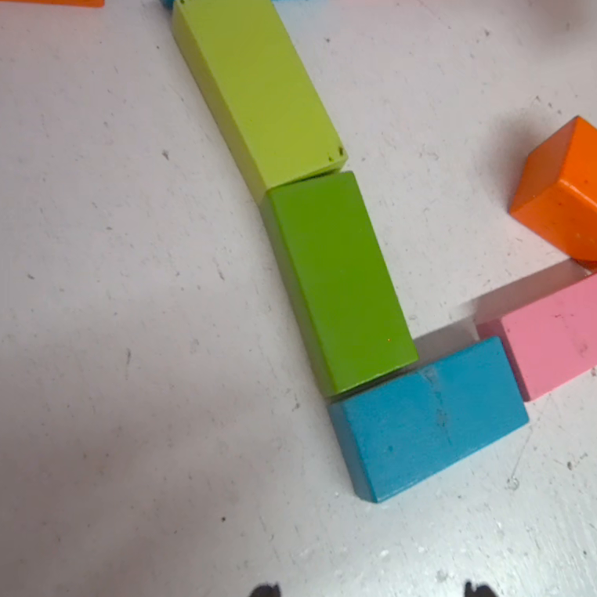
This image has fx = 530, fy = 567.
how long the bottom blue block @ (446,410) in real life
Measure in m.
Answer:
about 0.060m
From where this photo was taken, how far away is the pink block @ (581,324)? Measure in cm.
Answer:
about 18.6cm
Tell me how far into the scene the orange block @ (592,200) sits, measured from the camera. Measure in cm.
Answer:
about 18.2cm
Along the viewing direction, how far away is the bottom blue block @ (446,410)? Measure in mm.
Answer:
about 161mm
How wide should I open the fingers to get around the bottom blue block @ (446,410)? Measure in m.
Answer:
about 0.029m
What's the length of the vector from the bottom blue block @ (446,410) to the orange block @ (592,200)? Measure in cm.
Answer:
about 8.6cm
